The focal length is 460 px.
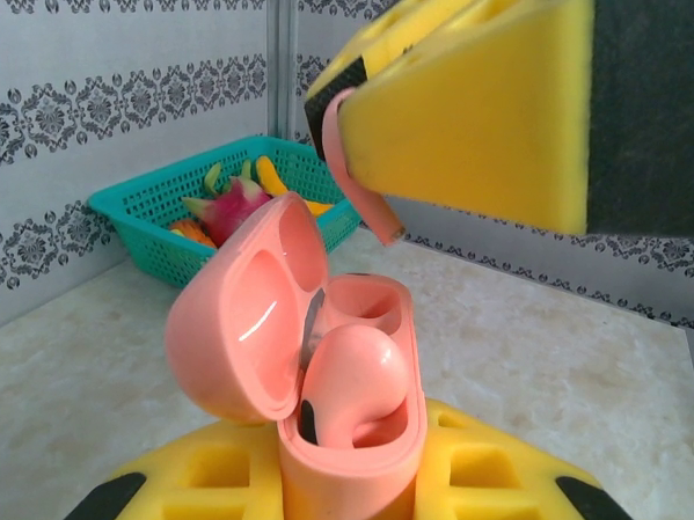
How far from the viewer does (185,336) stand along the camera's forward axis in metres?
0.055

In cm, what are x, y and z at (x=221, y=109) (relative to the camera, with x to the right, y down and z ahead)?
(-19.4, -23.4, 70.6)

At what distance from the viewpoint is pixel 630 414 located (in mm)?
463

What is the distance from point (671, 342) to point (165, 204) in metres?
0.690

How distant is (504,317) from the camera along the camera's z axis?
58.4cm

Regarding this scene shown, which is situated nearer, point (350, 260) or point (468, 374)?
point (468, 374)

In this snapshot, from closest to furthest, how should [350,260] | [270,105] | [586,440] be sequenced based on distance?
[586,440], [350,260], [270,105]

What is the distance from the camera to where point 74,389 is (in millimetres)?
431

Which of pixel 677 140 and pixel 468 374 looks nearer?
pixel 677 140

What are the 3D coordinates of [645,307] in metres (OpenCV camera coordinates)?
(0.451, 0.072, 0.681)

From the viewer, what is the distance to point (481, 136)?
0.068 meters

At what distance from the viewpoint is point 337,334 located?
0.064 meters

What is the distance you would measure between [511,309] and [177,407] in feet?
1.381

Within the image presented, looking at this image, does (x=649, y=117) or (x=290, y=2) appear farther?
(x=290, y=2)

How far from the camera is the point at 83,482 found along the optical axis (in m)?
0.356

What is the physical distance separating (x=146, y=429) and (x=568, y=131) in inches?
17.00

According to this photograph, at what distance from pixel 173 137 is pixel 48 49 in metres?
0.195

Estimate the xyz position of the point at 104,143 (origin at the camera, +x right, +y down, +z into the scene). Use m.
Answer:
(-0.292, -0.141, 0.544)

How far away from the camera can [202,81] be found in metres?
0.652

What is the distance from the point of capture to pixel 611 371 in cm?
51.5

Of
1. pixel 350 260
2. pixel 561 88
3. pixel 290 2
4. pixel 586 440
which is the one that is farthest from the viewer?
pixel 290 2

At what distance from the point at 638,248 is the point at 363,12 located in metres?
0.536

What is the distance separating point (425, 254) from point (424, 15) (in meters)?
0.616
